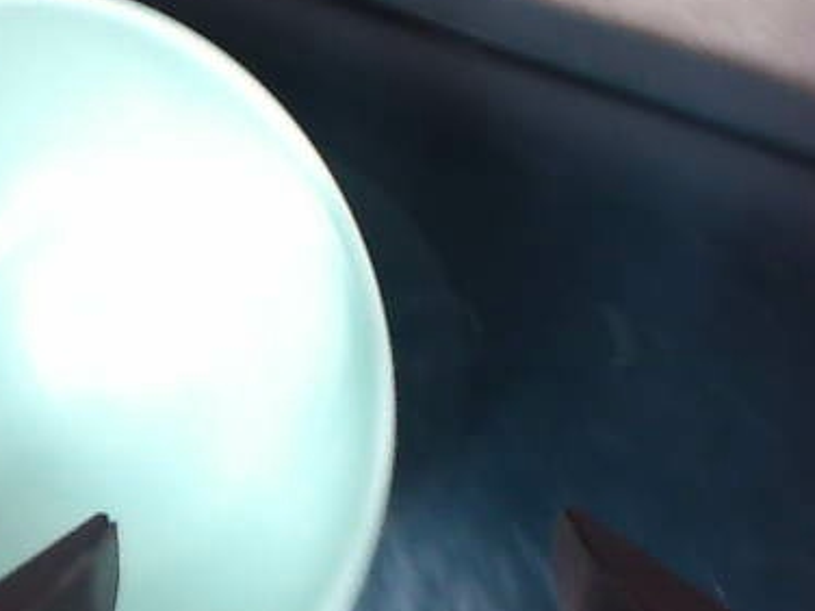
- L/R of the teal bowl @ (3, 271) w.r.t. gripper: Left
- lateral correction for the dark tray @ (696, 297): 6.5 cm to the right
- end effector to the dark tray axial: 6.1 cm
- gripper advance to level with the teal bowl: 8.2 cm
